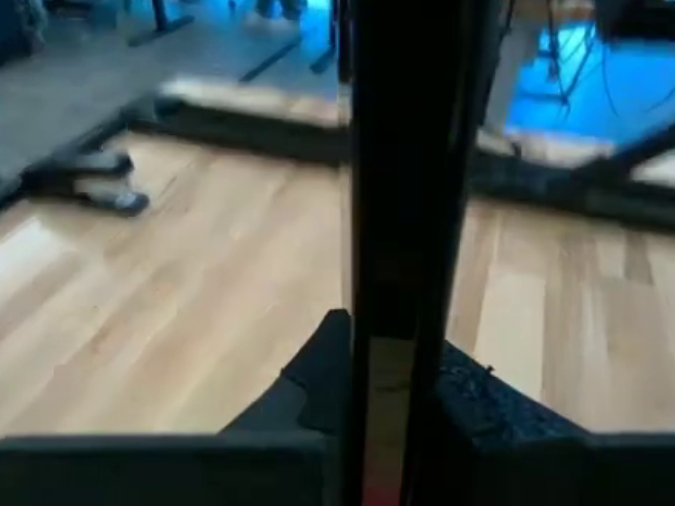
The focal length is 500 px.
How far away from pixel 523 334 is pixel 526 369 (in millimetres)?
32

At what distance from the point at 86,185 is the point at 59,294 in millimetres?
138

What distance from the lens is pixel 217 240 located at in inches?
17.90

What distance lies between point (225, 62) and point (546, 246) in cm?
331.9

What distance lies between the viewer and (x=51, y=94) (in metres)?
2.941

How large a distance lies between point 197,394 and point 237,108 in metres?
0.416

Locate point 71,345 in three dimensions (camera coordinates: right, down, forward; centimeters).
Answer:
(-19.2, 6.7, 35.4)

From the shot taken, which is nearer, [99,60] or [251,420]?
[251,420]

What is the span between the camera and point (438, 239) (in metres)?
0.066

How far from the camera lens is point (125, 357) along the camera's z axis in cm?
34.6

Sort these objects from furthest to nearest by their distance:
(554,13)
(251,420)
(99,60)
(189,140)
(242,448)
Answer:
(99,60) > (554,13) > (189,140) > (251,420) > (242,448)

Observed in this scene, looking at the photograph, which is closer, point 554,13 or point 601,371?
point 601,371

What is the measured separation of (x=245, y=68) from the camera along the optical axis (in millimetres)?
3262

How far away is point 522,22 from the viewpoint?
1668mm

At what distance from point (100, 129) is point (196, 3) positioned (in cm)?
420.9

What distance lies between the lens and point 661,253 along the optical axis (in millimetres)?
444

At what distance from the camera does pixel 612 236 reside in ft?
1.520

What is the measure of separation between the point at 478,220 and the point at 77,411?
14.53 inches

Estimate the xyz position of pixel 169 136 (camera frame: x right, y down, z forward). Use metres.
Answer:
(-0.206, -0.143, 0.605)

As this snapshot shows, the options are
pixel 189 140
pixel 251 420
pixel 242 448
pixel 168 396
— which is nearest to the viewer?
pixel 242 448

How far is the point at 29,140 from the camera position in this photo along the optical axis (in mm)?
2468

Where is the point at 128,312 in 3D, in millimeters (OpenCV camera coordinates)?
(-162, 46, 382)
